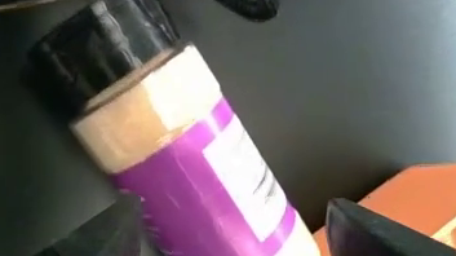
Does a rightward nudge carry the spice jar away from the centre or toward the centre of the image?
Toward the centre.
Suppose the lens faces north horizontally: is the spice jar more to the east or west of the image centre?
West.
